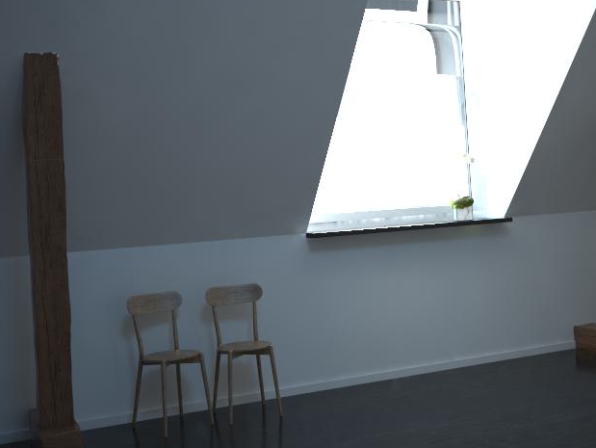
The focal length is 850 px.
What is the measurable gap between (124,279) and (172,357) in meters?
0.56

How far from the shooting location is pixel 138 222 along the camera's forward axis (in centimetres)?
466

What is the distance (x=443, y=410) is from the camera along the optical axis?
14.7 ft

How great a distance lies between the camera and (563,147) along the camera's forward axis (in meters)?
5.40

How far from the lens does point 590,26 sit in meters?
4.78

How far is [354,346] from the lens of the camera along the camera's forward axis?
5271 millimetres

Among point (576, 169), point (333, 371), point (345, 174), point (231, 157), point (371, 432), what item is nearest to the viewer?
point (371, 432)

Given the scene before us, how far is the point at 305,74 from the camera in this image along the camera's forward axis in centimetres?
437

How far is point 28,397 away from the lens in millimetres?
4579

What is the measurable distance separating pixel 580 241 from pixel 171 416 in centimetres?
305

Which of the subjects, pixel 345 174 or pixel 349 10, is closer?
pixel 349 10

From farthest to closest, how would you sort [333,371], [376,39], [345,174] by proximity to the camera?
[345,174] → [376,39] → [333,371]

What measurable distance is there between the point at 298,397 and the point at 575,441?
70.2 inches

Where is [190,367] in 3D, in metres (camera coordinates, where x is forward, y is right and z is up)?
(4.89, -0.60, -0.81)

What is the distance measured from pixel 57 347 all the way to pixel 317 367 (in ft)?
5.51

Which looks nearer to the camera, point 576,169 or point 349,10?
point 349,10

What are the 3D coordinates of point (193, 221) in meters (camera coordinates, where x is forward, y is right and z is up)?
(4.79, -0.58, 0.02)

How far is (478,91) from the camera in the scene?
576cm

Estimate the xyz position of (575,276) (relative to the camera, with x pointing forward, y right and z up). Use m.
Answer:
(5.90, 1.95, -0.37)

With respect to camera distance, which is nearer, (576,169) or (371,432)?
(371,432)

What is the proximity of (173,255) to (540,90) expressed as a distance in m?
2.45

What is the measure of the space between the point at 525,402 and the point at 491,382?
54cm

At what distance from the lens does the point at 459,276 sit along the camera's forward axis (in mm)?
5549
